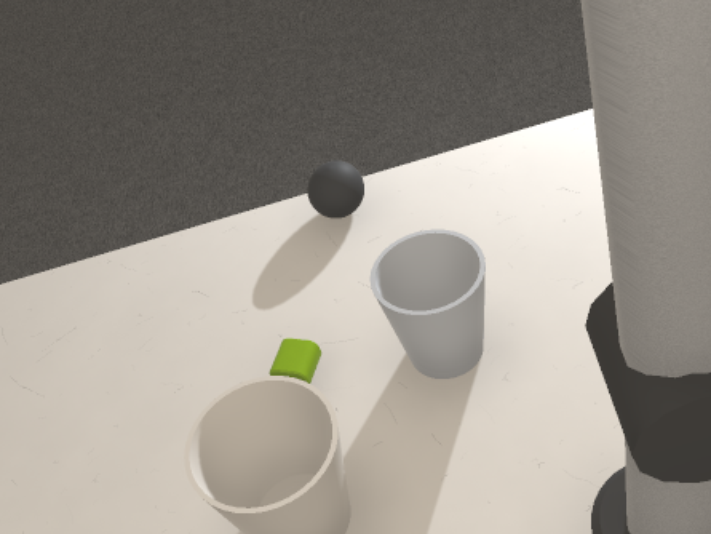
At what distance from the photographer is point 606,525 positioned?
45.5cm

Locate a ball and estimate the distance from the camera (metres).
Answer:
(336,189), 0.672 metres

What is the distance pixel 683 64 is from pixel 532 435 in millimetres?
334

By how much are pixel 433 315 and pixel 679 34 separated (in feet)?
0.99

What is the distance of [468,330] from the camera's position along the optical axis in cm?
54.5

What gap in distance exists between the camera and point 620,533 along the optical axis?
45.1cm

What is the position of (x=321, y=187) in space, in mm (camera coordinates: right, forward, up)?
(-25, 674, 57)

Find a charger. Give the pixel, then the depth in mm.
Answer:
[296,358], 593 mm

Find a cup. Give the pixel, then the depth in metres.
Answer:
(272,462), 0.538 metres

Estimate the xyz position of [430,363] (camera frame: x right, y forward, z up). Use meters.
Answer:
(0.045, 0.566, -0.060)

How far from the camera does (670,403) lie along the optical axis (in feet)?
1.08

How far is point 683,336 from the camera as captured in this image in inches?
12.41

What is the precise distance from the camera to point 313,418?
50.6 centimetres

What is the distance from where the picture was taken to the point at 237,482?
520 mm

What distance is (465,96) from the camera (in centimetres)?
224.1
